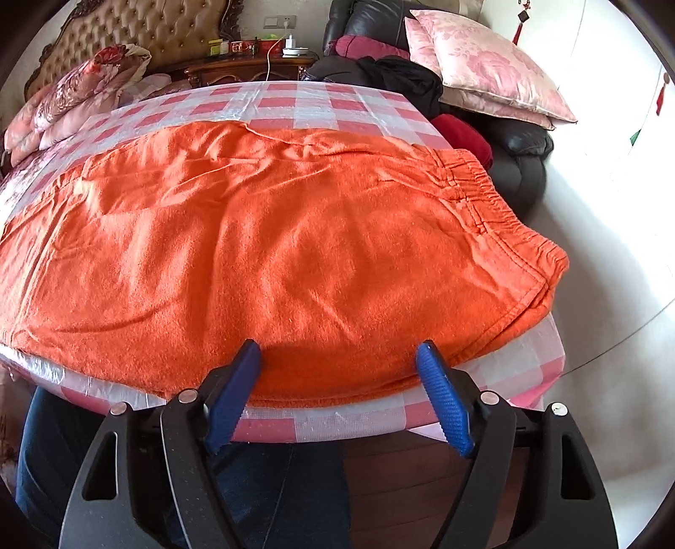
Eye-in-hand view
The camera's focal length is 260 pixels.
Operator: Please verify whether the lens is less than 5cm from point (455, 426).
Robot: no
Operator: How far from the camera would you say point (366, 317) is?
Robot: 13.2cm
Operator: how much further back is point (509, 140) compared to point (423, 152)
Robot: 46.1cm
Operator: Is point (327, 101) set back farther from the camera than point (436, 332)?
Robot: yes
